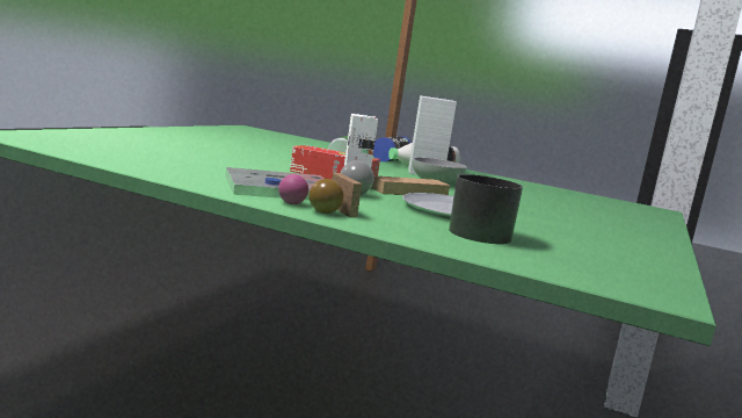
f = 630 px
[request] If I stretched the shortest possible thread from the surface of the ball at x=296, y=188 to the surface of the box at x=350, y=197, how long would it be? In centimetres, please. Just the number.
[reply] 4.6
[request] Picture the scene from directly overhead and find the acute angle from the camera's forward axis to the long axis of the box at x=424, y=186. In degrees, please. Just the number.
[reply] 63
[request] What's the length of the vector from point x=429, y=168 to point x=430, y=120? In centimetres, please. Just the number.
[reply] 18.0
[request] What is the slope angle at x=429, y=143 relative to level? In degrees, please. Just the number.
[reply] 90
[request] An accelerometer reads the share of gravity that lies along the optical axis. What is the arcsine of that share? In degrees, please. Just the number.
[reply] 12
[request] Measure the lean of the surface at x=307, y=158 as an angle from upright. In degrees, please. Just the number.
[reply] 0
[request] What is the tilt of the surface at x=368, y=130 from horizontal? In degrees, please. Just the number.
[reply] 90
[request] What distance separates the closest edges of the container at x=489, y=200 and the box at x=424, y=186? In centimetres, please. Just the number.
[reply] 23.4
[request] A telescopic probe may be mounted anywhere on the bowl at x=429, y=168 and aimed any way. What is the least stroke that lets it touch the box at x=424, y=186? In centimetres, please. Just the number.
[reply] 6.3
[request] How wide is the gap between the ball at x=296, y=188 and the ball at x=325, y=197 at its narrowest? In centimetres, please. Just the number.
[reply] 1.3
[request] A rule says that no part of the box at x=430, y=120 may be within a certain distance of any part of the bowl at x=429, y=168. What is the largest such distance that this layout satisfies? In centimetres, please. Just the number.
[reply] 2.5
